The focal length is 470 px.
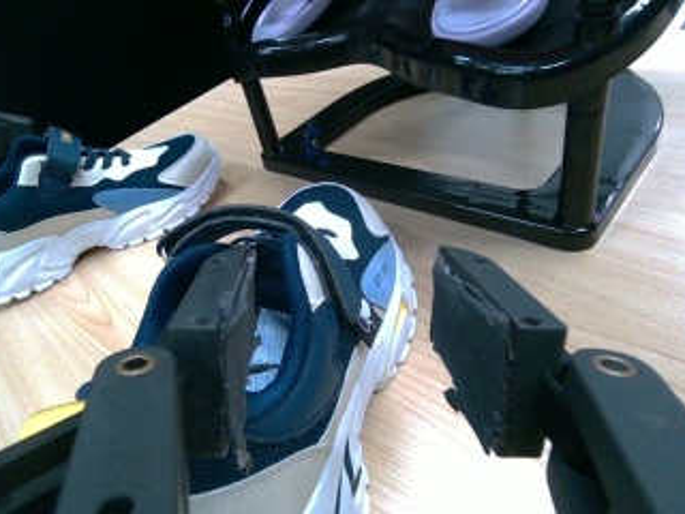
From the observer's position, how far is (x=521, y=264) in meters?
0.260

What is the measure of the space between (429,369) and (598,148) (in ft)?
0.430

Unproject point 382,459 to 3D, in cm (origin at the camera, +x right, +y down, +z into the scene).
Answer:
(1.6, 8.4, 19.4)

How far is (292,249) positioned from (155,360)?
0.097 metres

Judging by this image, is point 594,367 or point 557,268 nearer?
point 594,367

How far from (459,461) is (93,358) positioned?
0.713ft

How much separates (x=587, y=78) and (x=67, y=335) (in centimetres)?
32.6

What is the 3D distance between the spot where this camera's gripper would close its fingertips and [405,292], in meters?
0.115

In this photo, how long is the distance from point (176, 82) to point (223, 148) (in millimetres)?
943

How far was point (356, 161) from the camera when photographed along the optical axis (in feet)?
1.181

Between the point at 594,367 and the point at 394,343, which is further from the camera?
the point at 394,343

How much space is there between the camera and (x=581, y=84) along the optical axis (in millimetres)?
202

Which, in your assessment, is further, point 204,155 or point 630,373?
point 204,155

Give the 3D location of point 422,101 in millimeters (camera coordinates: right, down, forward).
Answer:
(74, -144, 439)

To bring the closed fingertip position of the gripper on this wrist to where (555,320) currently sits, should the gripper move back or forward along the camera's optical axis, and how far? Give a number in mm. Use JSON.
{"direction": "back", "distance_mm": 38}

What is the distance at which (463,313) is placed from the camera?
8.8cm

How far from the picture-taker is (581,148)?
0.228m

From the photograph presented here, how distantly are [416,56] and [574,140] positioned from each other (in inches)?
3.37

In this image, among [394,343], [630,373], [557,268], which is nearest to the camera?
[630,373]

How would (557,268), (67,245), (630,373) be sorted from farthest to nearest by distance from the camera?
(67,245), (557,268), (630,373)

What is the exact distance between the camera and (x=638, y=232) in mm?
259

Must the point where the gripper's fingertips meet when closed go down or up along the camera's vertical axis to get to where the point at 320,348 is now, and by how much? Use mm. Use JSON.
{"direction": "down", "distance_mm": 23}

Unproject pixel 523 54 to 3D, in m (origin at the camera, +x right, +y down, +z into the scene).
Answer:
(0.077, -0.087, 0.206)

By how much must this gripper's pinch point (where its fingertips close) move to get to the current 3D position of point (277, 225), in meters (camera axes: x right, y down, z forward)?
(-0.023, -0.017, 0.052)

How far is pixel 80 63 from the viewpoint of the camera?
1055mm

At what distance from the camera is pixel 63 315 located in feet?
1.026

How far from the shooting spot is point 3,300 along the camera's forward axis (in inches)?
12.90
